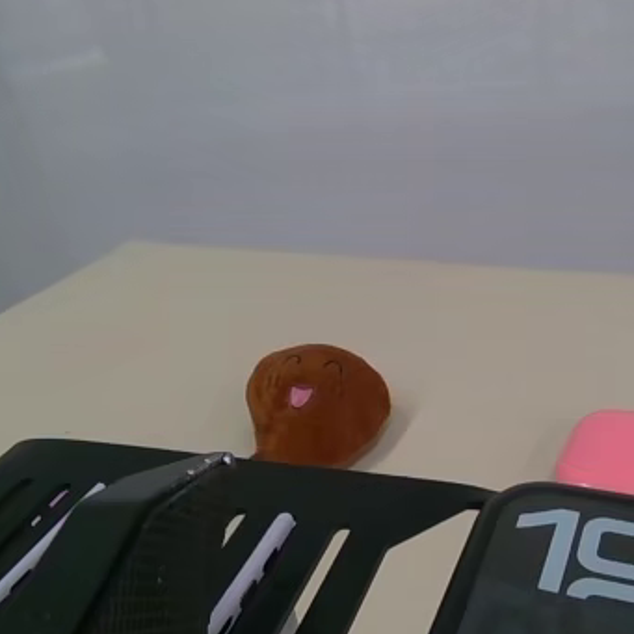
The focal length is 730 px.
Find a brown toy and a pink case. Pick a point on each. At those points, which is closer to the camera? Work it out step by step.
Brown toy: pixel (318, 402), depth ~ 41.0 cm
Pink case: pixel (633, 452), depth ~ 36.8 cm
Comparison: 36.8 < 41.0
Answer: pink case
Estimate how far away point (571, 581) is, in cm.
9.2
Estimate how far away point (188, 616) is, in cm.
8.3
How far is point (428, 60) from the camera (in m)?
0.785
